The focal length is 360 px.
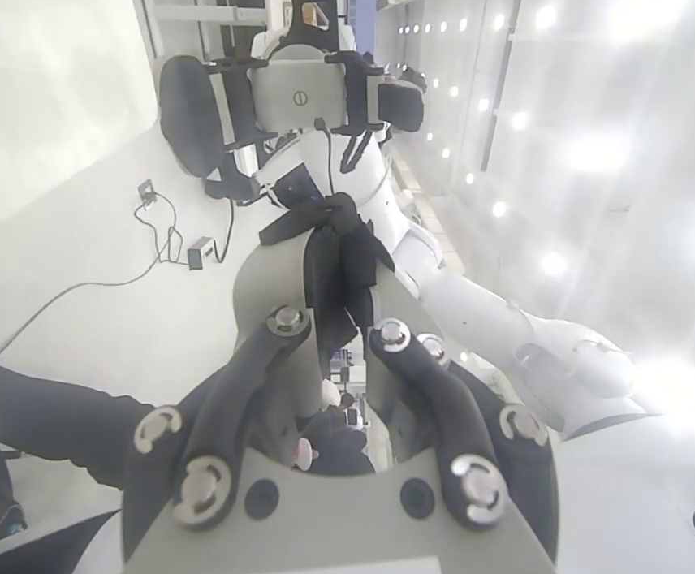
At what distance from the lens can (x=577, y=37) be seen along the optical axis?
4147 mm

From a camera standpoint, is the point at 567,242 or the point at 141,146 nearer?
the point at 141,146

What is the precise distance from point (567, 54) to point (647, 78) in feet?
3.696

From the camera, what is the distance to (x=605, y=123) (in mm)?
4054

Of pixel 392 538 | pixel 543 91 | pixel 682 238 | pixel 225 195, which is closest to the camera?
pixel 392 538

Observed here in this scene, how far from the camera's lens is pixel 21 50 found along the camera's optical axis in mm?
271

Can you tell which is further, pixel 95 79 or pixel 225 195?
pixel 225 195

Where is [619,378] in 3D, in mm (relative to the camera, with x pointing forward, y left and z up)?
(450, -327, -104)

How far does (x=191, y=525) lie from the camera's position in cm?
5.9

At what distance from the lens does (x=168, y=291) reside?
1939 millimetres

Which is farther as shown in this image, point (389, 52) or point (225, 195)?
point (389, 52)

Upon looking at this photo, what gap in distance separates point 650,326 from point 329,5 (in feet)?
16.811

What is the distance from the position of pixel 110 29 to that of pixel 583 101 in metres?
5.456

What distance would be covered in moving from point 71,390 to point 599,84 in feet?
18.127

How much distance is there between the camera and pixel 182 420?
80 millimetres

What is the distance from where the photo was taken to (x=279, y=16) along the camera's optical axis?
61.45 inches

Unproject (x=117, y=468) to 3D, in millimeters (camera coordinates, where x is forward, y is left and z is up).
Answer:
(773, 455, -347)

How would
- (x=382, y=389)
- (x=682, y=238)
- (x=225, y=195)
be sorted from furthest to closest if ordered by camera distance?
(x=682, y=238) → (x=225, y=195) → (x=382, y=389)

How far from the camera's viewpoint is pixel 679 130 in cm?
342.6

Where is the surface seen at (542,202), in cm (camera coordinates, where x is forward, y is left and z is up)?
(505.1, -280.4, 125.3)

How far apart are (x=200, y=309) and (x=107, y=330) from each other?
34.93 inches

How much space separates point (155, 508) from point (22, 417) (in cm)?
93.3

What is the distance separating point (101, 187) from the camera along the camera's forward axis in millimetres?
1365
